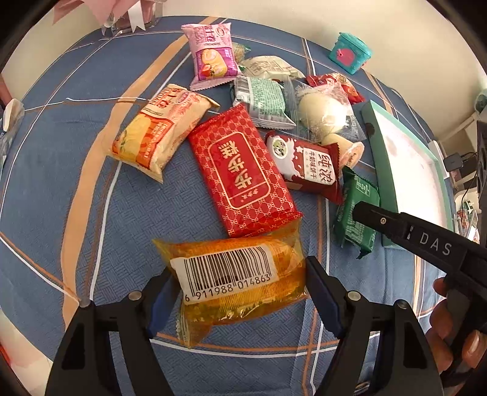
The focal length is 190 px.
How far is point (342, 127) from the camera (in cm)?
17.2
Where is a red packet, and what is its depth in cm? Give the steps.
Pixel: (247, 189)
Edges: (209, 191), (272, 159)
Apparent size = √((272 − 209)² + (191 − 159)²) = 71 px
True size ≈ 5.3 cm
Distance = focal length × true size / apparent size = 190 × 5.3 / 71 = 14.2 cm
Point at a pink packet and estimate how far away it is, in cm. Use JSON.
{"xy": [215, 62], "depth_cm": 15.8}
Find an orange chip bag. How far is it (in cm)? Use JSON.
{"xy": [230, 281], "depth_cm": 8.9}
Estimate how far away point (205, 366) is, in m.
0.107
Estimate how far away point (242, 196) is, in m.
0.134
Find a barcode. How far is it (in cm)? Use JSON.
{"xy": [215, 275], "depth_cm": 8.8}
